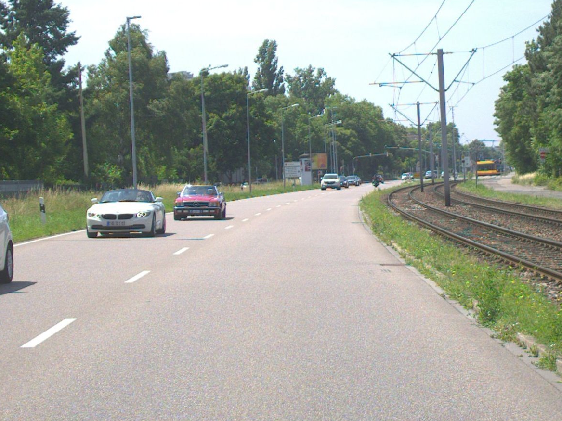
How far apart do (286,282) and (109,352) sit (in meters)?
8.63

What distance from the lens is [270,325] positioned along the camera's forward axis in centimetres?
1631

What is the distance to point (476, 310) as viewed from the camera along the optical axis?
1782cm

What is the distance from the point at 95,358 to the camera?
530 inches

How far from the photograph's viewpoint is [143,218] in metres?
43.2

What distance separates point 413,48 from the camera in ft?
255

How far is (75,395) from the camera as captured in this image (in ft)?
36.7

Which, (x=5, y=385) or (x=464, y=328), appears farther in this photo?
(x=464, y=328)

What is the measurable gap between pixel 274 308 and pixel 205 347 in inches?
161

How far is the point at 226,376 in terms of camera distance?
39.5 feet

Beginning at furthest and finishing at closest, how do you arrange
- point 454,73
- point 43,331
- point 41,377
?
point 454,73
point 43,331
point 41,377

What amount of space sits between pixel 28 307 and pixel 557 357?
24.8 ft

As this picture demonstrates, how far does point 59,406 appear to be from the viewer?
10.6 metres

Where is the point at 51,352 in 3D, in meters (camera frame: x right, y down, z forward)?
(-1.93, 1.19, 13.92)

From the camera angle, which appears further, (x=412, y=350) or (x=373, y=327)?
(x=373, y=327)

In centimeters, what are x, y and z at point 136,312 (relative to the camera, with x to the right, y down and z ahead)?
(-154, 109, 1764)

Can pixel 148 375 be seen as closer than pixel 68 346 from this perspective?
Yes

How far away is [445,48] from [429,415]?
68.6 m

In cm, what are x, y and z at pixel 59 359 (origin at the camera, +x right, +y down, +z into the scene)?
(-179, 120, 1342)

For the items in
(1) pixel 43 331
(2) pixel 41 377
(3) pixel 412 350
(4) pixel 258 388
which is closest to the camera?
(4) pixel 258 388

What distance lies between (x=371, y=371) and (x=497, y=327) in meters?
3.60

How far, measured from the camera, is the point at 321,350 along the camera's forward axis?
13.9m

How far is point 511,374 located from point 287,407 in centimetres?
236
